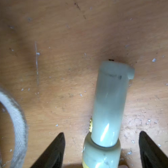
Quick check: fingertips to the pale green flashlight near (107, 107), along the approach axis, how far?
Approx. 0.030 meters.

